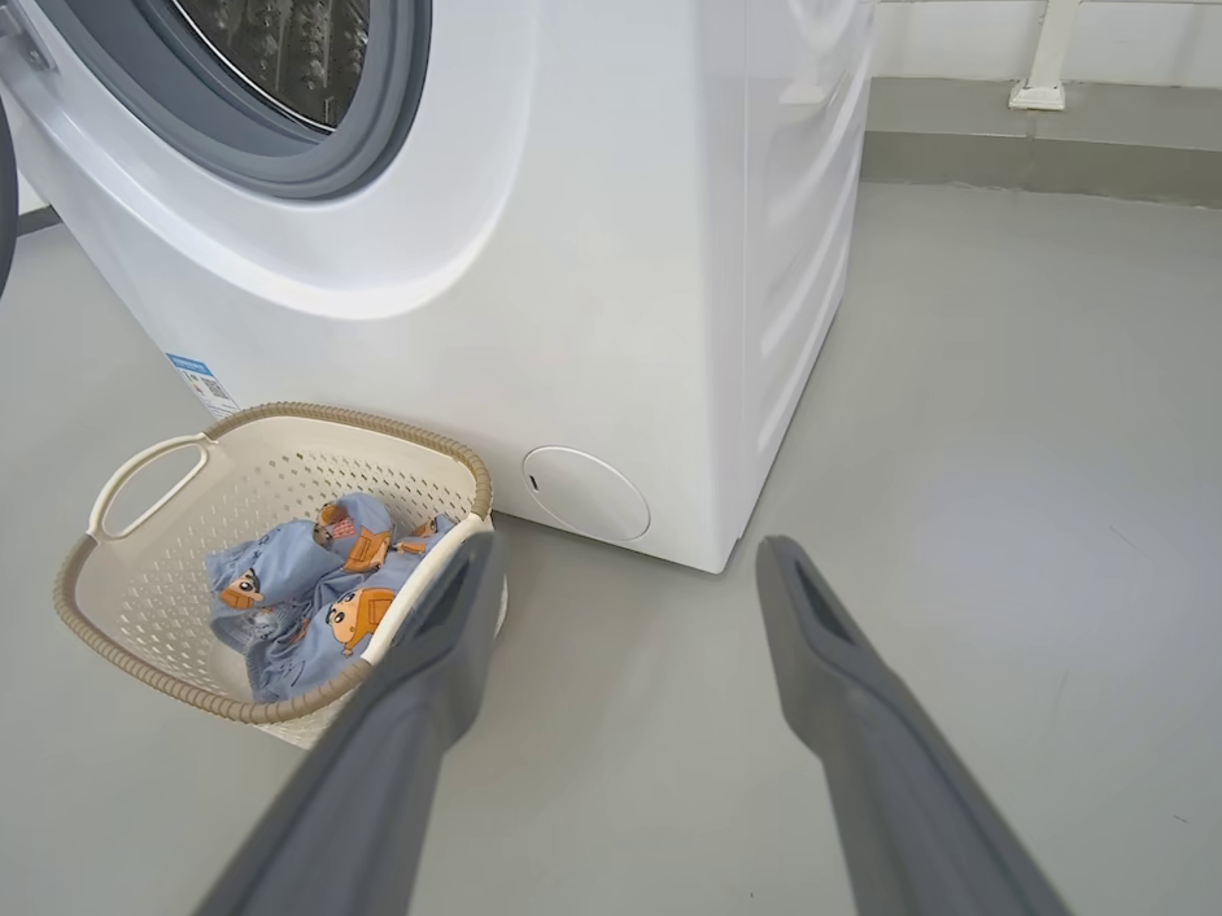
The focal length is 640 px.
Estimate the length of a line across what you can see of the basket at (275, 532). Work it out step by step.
Physical size ~ 24.3 cm
Edges: (150, 686), (372, 415)
Size in the image = sqrt((372 - 150)**2 + (686 - 415)**2) = 350 px
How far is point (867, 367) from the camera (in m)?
0.681
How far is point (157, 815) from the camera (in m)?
0.471
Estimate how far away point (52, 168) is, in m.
0.496
